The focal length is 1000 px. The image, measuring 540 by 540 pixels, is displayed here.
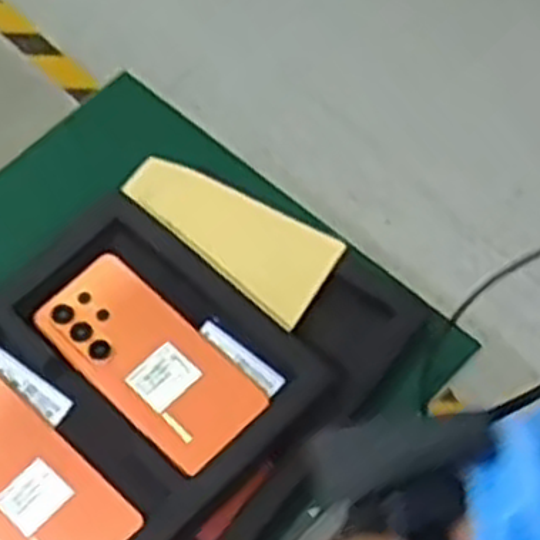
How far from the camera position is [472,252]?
4.553 feet

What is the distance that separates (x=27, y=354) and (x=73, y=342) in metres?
0.032

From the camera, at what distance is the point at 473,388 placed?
1.283 metres

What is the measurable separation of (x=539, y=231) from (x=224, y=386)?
0.824 m

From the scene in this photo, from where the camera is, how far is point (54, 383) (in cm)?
68.7

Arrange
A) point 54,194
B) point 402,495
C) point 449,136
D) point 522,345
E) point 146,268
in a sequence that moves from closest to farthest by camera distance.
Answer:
point 402,495 → point 146,268 → point 54,194 → point 522,345 → point 449,136

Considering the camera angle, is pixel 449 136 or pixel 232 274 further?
pixel 449 136

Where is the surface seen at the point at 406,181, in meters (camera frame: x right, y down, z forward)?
(0.194, -0.125, 1.433)

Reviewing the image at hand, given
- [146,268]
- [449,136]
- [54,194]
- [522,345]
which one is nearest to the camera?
[146,268]

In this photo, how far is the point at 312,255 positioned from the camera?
2.446 feet

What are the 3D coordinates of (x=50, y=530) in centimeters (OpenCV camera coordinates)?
(-14.2, 16.9, 63.2)

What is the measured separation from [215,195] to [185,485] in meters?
0.239

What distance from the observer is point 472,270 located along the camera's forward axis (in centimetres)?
136.5

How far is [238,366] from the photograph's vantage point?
0.687 metres

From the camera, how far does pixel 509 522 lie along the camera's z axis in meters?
0.351

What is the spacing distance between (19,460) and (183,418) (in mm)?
113

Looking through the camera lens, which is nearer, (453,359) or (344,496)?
(344,496)

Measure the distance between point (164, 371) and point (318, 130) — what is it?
2.711 ft

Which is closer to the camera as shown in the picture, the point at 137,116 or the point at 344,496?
the point at 344,496

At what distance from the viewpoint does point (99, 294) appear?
71.3 centimetres

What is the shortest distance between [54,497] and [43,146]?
34.8 centimetres

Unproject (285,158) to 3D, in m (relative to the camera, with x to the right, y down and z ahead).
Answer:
(0.023, -0.167, 1.518)

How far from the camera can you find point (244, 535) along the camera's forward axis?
0.658 m
